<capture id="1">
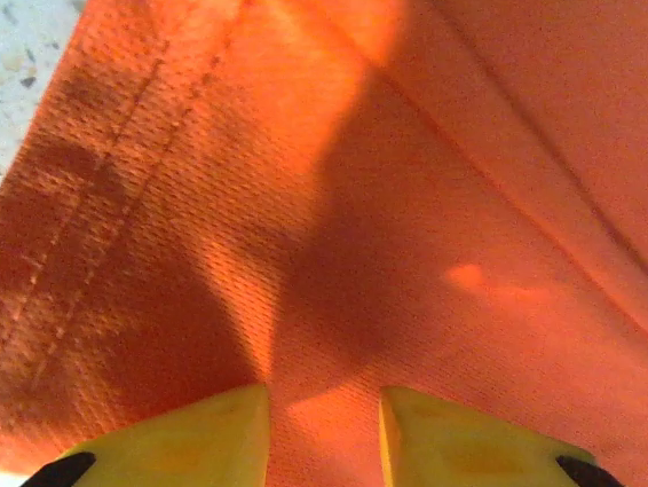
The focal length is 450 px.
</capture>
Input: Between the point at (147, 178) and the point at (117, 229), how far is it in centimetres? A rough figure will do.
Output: 1 cm.
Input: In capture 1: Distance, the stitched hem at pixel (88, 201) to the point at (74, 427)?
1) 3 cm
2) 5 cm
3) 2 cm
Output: 2) 5 cm
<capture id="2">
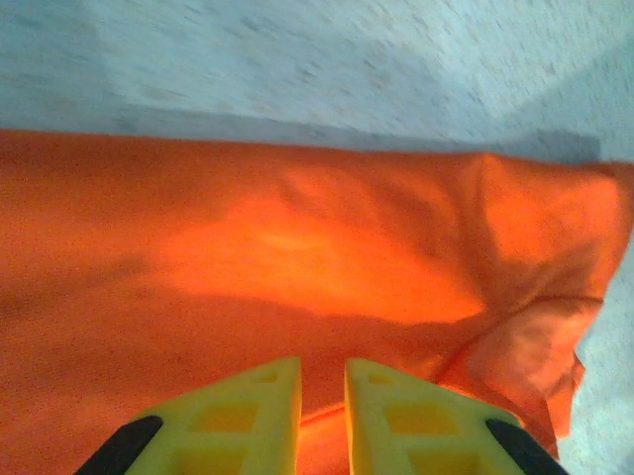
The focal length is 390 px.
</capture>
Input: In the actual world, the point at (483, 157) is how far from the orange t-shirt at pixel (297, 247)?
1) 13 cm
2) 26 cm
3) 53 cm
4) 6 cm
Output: 1) 13 cm
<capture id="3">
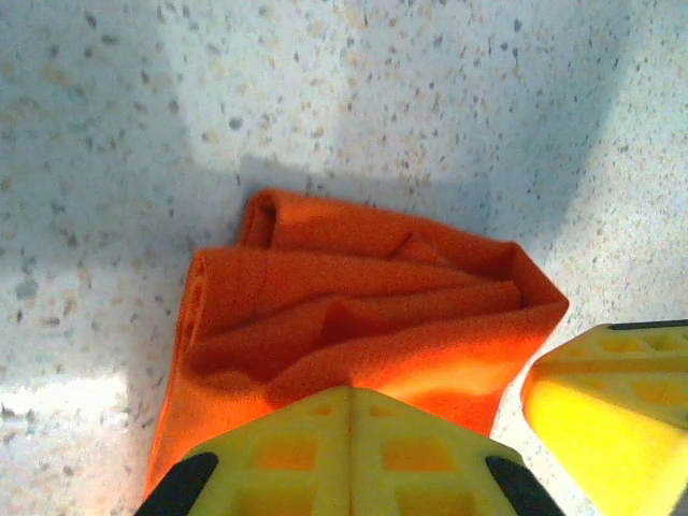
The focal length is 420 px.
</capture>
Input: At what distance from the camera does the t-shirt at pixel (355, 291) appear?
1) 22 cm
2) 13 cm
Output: 2) 13 cm
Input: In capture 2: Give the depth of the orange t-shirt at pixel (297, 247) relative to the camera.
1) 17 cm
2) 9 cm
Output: 1) 17 cm
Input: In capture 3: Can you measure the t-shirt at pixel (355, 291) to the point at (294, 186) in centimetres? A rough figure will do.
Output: 4 cm.
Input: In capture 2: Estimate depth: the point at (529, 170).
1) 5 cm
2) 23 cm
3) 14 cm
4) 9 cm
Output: 2) 23 cm
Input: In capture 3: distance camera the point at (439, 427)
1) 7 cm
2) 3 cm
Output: 1) 7 cm
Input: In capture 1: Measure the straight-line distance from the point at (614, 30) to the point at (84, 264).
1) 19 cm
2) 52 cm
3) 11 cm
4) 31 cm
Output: 3) 11 cm
